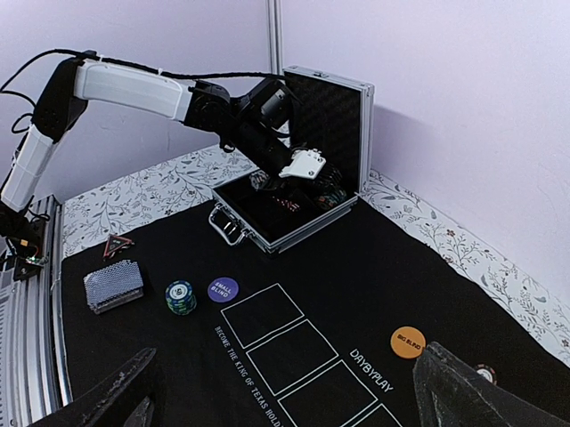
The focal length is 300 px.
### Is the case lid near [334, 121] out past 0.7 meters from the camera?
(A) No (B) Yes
(A) No

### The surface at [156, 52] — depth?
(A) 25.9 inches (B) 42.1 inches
(A) 25.9 inches

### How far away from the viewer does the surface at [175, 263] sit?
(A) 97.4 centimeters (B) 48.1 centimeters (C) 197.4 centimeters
(B) 48.1 centimeters

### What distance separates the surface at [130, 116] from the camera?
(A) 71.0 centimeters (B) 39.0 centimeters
(A) 71.0 centimeters

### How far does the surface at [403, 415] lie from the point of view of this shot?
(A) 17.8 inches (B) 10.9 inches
(B) 10.9 inches

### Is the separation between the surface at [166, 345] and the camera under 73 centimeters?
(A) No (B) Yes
(B) Yes

